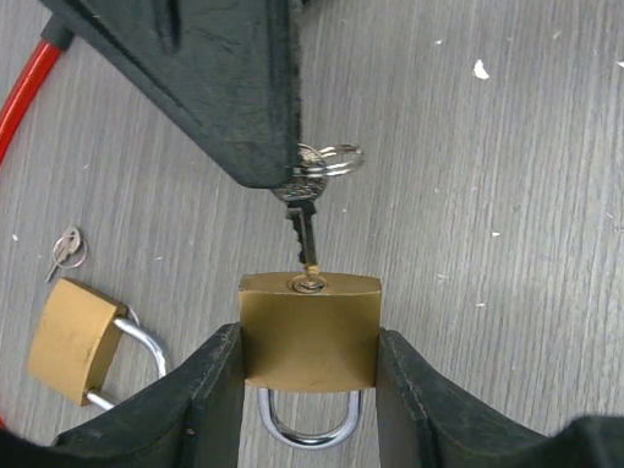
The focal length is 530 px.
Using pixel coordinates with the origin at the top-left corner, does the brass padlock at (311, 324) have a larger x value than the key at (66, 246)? yes
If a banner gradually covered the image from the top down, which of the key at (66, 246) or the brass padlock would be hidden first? the key
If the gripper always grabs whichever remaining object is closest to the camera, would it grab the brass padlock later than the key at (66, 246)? no
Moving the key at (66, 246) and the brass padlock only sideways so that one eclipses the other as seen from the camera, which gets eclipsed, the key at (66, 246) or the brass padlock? the key
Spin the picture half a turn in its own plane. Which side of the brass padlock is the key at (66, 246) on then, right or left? right
